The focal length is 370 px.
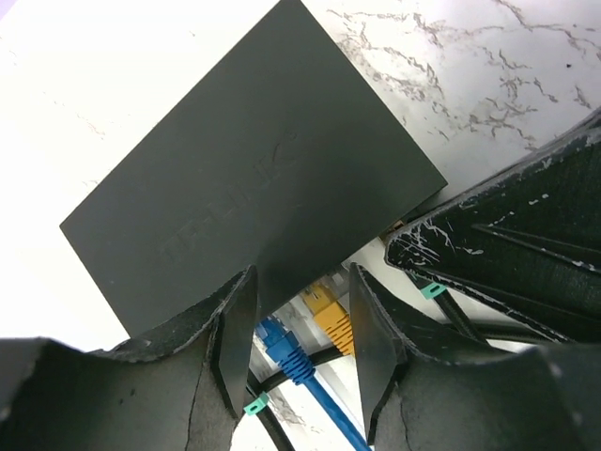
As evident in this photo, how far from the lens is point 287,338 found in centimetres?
16.7

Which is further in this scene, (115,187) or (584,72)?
(115,187)

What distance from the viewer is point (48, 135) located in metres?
0.22

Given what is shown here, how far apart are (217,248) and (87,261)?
7.3 centimetres

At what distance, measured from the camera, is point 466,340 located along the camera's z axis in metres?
0.08

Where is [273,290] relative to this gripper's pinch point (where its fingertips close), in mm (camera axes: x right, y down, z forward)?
(-12, 8, 7)

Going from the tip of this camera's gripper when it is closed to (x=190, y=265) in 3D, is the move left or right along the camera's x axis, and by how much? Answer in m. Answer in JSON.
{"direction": "left", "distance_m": 0.051}

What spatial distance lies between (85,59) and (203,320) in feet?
0.63

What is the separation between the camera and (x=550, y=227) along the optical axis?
108mm

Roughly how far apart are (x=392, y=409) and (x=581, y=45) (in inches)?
6.14

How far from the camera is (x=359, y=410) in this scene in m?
0.18

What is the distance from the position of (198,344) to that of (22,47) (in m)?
0.24

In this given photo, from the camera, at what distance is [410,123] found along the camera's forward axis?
0.531 feet

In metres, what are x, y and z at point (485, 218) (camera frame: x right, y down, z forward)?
(0.058, -0.003, 0.118)

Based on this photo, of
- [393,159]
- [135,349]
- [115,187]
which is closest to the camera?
[135,349]

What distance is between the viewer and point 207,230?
0.535 ft

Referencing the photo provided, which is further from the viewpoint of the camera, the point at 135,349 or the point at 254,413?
the point at 254,413

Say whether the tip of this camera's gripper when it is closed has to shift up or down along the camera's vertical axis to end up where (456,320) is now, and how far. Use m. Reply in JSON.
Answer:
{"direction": "down", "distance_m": 0.021}

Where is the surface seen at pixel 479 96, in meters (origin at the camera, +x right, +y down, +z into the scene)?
(0.073, -0.055, 0.154)

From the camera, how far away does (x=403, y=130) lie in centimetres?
13.9

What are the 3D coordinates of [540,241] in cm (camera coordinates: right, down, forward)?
(7.1, 0.5, 11.0)

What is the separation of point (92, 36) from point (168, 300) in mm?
154

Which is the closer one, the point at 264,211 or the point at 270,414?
the point at 264,211

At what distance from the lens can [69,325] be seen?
8.73 inches

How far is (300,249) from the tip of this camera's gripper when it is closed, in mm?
10

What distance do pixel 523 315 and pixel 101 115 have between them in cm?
22.3

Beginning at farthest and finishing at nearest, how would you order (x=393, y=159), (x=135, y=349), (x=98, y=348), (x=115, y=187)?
(x=98, y=348)
(x=115, y=187)
(x=393, y=159)
(x=135, y=349)
